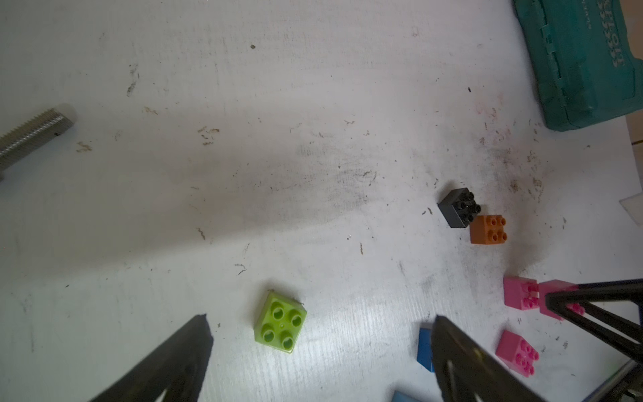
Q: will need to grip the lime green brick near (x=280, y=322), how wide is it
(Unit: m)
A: 0.035m wide.
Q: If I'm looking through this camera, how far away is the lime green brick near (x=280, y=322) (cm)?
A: It's 17.4cm away.
